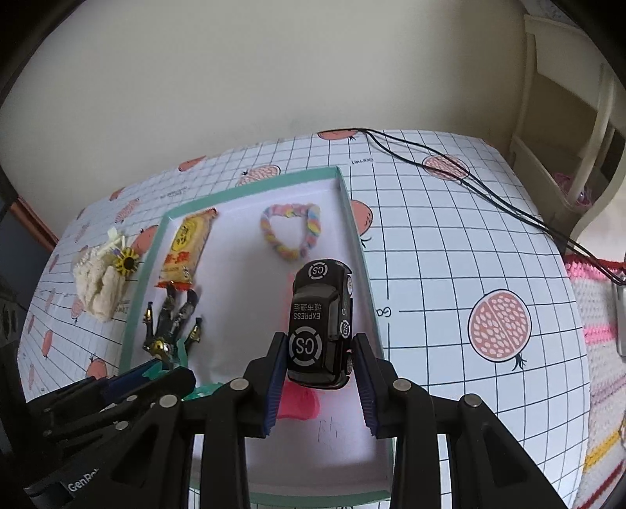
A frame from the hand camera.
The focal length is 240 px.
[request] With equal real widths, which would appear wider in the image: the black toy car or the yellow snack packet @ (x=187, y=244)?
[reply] The black toy car
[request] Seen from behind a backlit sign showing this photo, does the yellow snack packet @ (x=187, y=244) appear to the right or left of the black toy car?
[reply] Right
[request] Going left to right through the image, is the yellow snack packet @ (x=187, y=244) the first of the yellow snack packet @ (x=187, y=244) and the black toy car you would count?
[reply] Yes
